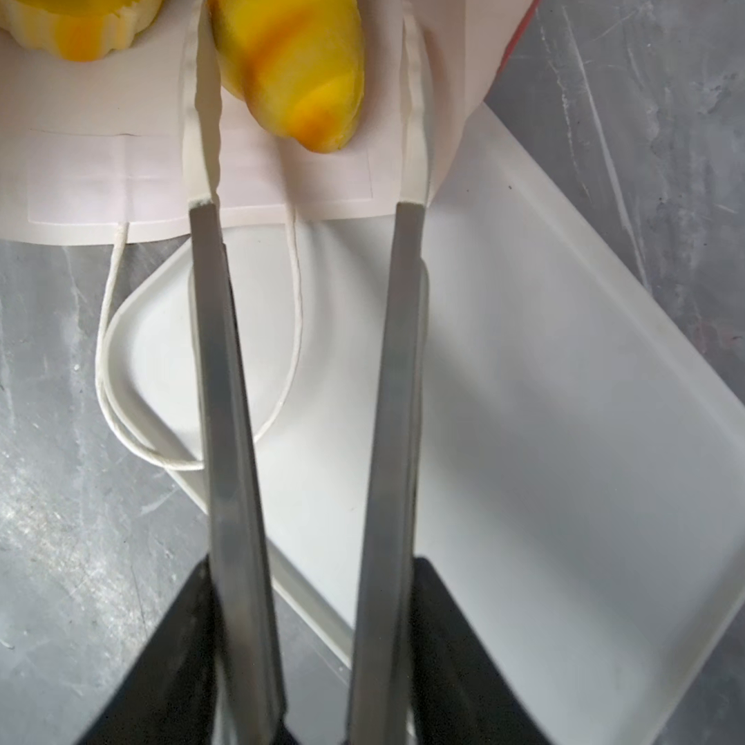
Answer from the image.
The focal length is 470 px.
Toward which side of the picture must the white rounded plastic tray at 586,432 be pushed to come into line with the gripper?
Left
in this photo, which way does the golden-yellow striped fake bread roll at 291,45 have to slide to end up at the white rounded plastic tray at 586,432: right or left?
Right
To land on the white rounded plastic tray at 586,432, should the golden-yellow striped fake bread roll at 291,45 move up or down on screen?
Down
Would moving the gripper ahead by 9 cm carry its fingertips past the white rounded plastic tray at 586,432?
No
